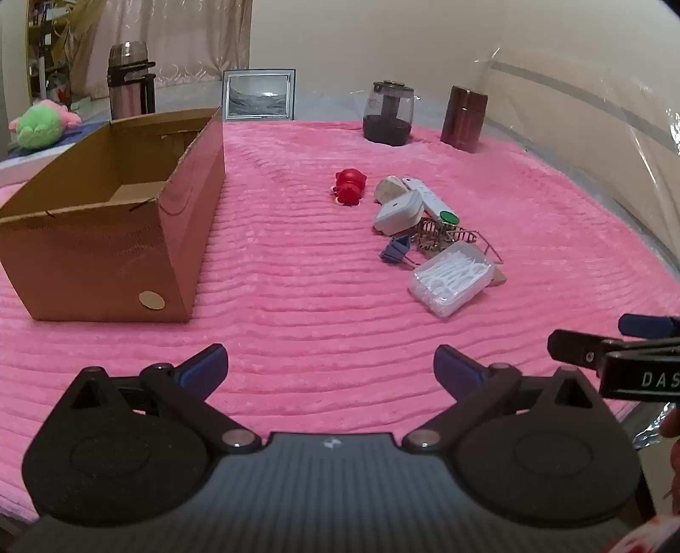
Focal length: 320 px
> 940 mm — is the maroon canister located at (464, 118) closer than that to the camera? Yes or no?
yes
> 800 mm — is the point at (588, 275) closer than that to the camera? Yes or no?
yes
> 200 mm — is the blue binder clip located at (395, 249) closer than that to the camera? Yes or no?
no
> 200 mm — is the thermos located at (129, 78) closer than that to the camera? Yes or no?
no
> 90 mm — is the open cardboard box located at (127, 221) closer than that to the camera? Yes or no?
no
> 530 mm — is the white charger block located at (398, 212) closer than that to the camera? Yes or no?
yes
